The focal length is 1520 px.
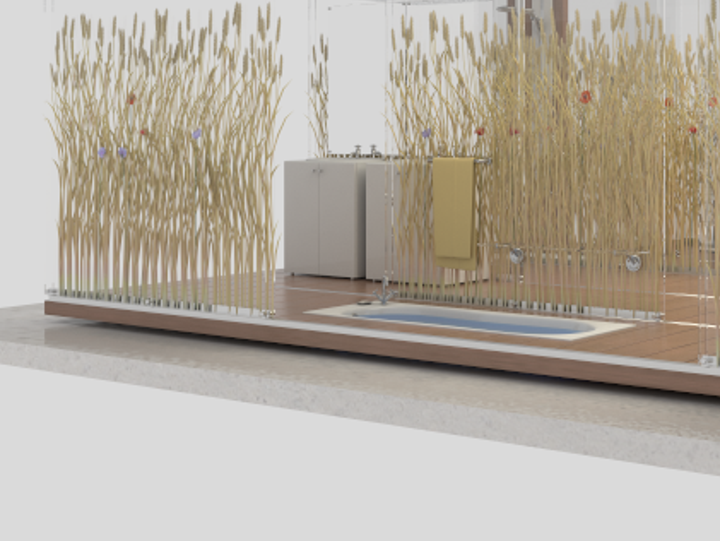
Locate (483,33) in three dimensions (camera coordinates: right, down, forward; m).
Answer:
(0.72, -1.37, 8.76)

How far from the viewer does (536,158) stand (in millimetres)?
8614

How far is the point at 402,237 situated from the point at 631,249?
152 centimetres

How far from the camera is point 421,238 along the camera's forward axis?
360 inches

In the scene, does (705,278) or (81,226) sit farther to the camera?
(81,226)

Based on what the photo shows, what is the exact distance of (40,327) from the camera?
9137 mm

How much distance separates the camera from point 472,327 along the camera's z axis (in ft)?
27.3

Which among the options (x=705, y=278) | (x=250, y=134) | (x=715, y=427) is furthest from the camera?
(x=250, y=134)

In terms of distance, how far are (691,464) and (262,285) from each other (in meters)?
2.92

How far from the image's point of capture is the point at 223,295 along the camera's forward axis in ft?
27.7

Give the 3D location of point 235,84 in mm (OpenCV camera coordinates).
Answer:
(-688, -1020, 8284)

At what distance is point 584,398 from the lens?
6936 mm

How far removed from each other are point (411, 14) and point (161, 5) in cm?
152

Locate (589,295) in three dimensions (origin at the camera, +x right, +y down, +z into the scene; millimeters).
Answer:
(1263, 131, 8492)

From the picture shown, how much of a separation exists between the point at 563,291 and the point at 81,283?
288 cm

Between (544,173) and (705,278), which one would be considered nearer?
(705,278)

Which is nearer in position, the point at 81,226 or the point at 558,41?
the point at 558,41

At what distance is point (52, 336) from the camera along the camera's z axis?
8.78 m

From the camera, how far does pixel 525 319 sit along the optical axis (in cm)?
843

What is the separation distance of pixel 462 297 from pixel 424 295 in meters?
0.27

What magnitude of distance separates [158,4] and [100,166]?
1.06 meters

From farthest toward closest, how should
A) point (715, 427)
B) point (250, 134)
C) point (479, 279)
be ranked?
point (479, 279) > point (250, 134) > point (715, 427)

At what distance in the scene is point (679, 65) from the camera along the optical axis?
35.2 feet
